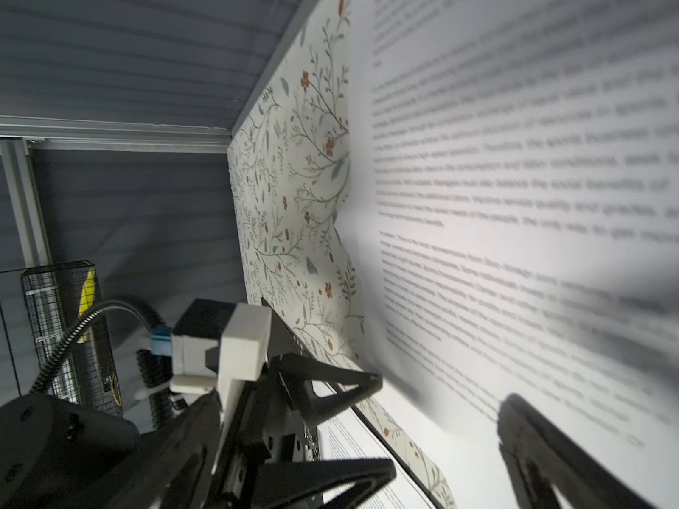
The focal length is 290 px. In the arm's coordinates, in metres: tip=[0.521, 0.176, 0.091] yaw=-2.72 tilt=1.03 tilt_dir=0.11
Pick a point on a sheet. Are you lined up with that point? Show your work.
Sheet: pixel (567, 147)
Going straight down, the gripper lands at: (500, 342)
Error right in the image ≈ 0.020 m
Error up in the image ≈ 0.081 m
Image right, in the arm's axes = (cos(yaw), sin(yaw)) = (cos(-2.72), sin(-2.72)) = (-0.912, -0.409)
Image up, in the arm's axes = (-sin(yaw), cos(yaw)) = (0.409, -0.912)
Move = error right · image right + error up · image up = 0.020 · (-0.912, -0.409) + 0.081 · (0.409, -0.912) = (0.015, -0.082) m
Target = tip + move = (0.521, 0.176) + (0.015, -0.082) = (0.536, 0.094) m
Distance to move = √(0.015² + (-0.082)²) = 0.083 m
Lined up (within 0.02 m)? 0.083 ≥ 0.02, so no
